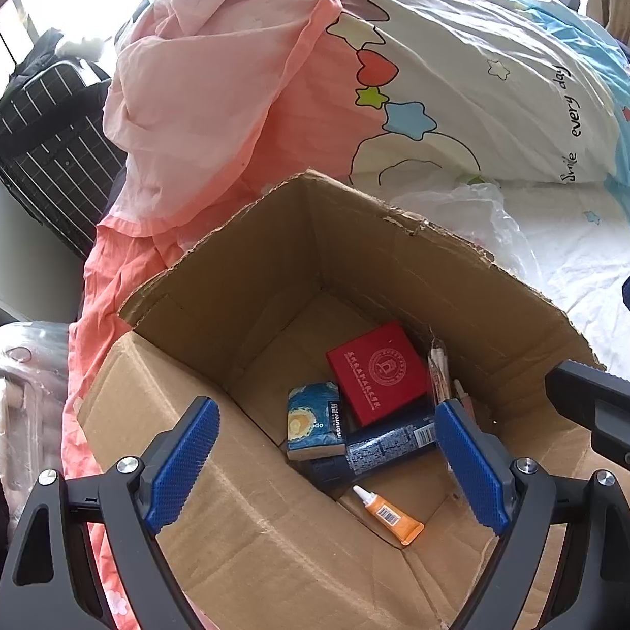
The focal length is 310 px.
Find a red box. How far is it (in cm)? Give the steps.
Position in the image: (379, 372)
Edges: (342, 391), (417, 354)
Size in the image = √((417 − 342)² + (391 − 354)²) = 84 px
Real size ≈ 7.0 cm
Depth = focal length × real size / size in the image = 310 × 7.0 / 84 = 25.8 cm
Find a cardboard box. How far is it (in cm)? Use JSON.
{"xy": [317, 264], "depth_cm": 29.1}
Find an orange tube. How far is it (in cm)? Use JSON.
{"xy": [390, 516], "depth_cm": 21.7}
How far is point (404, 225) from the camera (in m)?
0.178
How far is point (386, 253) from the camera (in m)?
0.212
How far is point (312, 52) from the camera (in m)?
0.221
